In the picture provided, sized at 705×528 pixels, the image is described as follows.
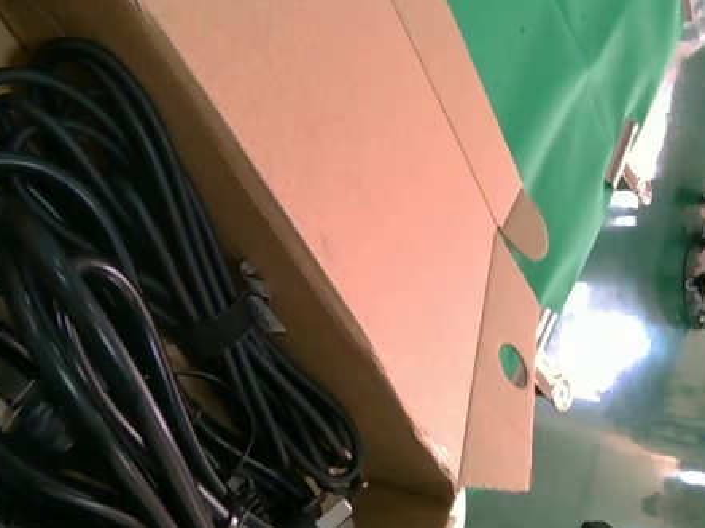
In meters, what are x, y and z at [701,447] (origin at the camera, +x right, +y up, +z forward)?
(1.886, -0.997, 3.431)

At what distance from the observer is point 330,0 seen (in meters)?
0.247

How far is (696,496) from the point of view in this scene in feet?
11.131

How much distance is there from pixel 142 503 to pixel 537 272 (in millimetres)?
338

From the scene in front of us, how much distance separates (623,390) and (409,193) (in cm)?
266.7

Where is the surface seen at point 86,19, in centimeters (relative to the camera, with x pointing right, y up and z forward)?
(-7.0, 6.5, 16.2)

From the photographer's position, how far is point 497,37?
393 millimetres

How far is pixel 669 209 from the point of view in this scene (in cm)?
300.2

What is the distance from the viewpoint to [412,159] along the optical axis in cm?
28.6

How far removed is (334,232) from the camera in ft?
0.701

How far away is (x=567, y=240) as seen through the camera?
1.525 feet

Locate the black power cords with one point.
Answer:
(83, 363)

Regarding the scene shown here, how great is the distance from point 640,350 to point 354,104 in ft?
9.363

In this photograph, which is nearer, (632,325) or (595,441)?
(595,441)

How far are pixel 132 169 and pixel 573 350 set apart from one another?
91.94 inches

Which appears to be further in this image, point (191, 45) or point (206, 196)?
point (206, 196)

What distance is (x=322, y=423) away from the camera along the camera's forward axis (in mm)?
225

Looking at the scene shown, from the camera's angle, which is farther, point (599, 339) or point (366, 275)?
point (599, 339)
